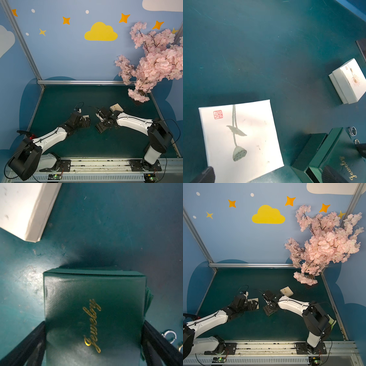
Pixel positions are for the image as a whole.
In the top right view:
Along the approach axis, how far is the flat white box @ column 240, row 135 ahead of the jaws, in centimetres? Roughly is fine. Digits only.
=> 4
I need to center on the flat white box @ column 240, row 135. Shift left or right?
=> left
